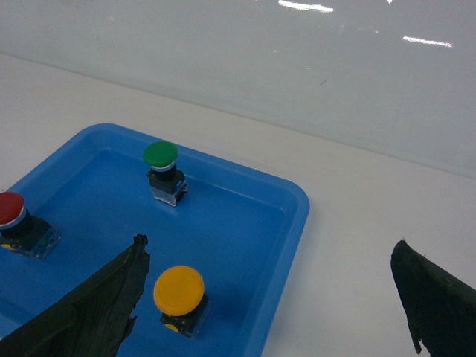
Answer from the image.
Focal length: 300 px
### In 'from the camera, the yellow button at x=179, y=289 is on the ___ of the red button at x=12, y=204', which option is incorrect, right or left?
Left

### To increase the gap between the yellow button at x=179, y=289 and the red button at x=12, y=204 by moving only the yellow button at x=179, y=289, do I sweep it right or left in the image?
Right

